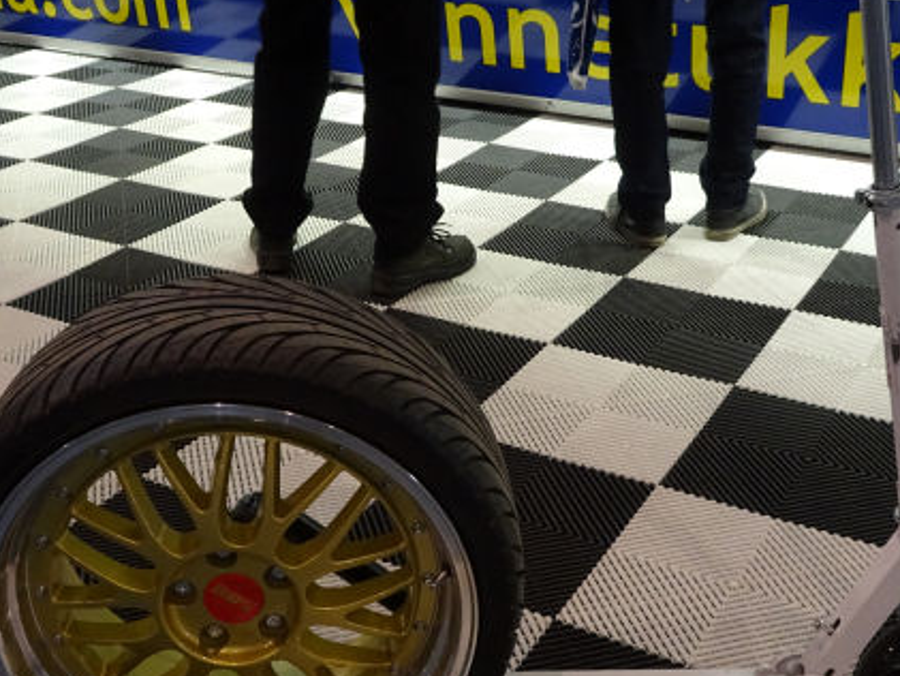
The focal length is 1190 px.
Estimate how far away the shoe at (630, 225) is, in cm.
311.4
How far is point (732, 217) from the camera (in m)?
3.074
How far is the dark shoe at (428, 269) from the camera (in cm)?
282.5
